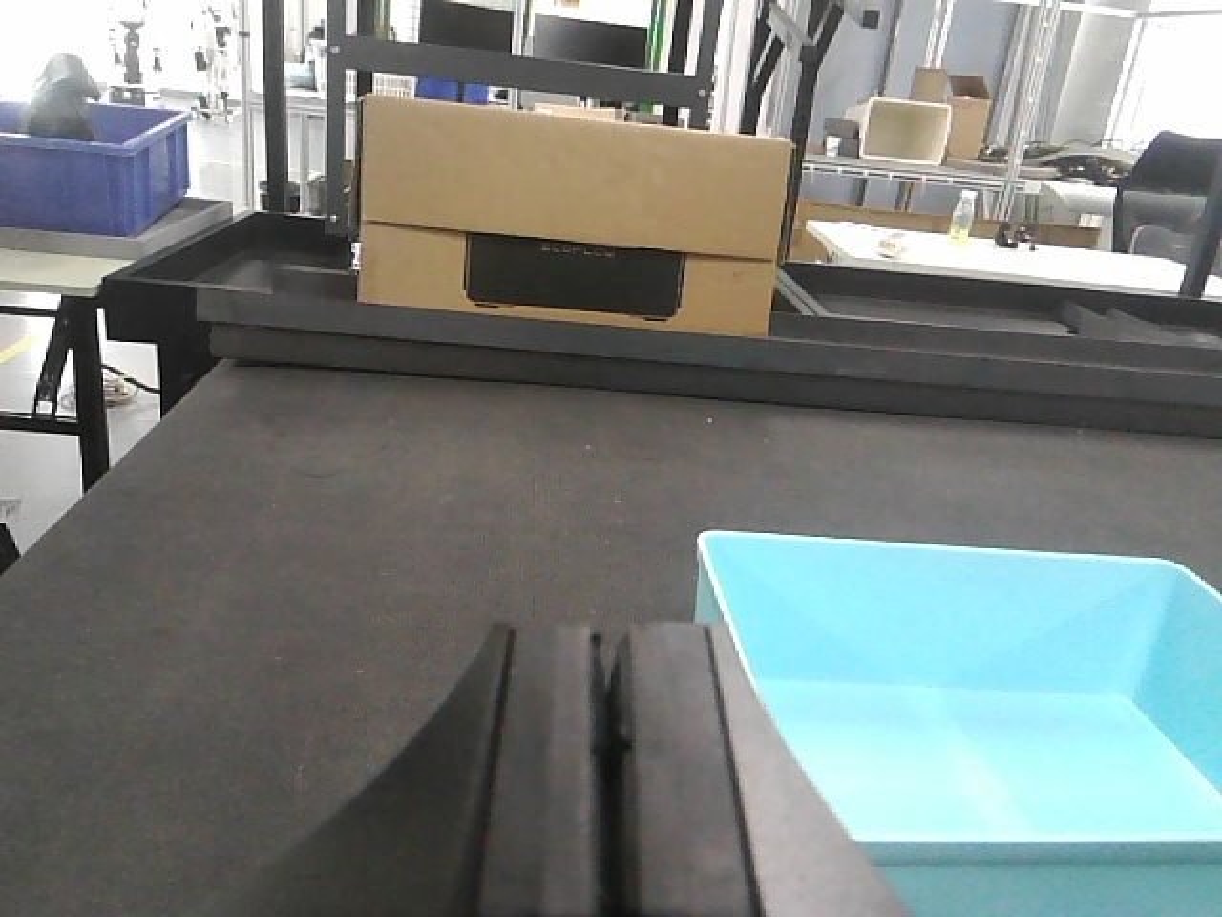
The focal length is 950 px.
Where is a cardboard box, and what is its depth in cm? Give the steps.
Location: (503, 211)
Edge pixels: (361, 198), (777, 236)
Apparent size = sqrt((777 - 361)**2 + (236 - 198)**2) = 418 px
True size ~ 45.4 cm
Depth = focal length * true size / apparent size = 950 * 45.4 / 418 = 103.2 cm
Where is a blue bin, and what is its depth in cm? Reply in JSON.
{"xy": [1003, 715], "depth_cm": 56.2}
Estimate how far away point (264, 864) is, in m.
0.419
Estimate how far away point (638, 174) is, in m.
1.046
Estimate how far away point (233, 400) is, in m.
0.924
